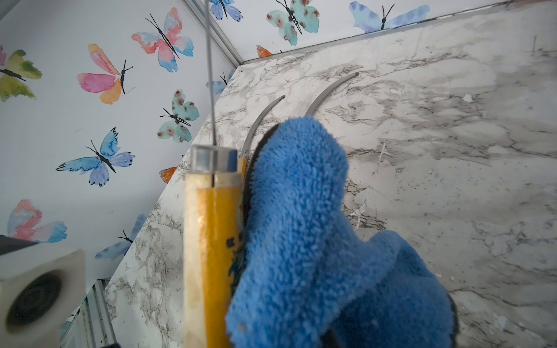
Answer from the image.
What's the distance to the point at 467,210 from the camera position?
19.7 cm
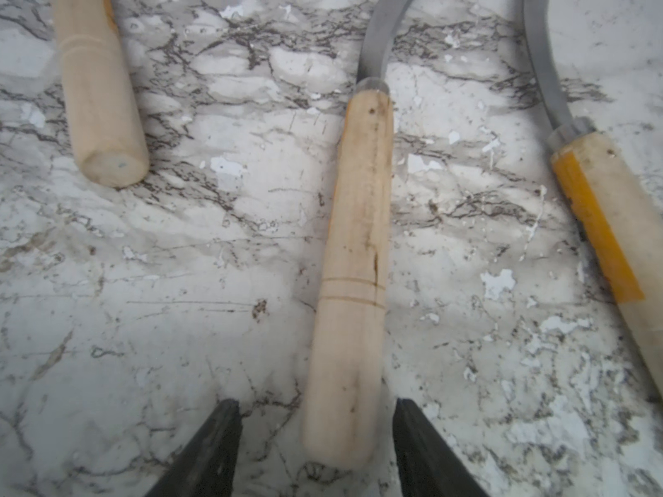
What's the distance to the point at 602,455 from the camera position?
11.1 cm
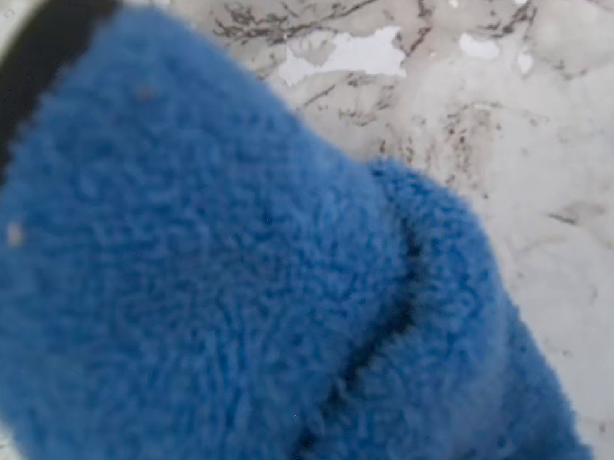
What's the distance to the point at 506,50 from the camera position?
10.9 cm
